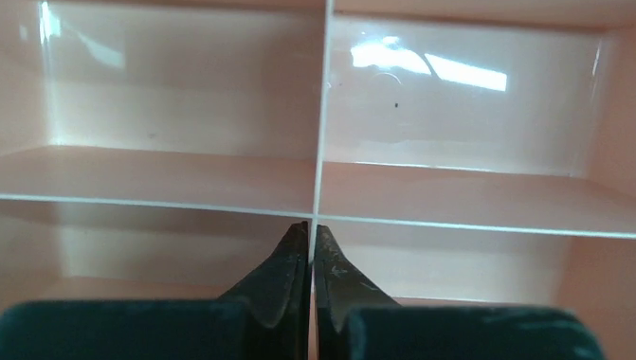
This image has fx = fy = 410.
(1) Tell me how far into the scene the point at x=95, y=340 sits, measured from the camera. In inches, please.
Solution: Approximately 1.2 inches.
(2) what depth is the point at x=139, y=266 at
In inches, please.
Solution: Approximately 7.2 inches.
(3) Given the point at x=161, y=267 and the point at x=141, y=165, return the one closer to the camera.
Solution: The point at x=141, y=165.
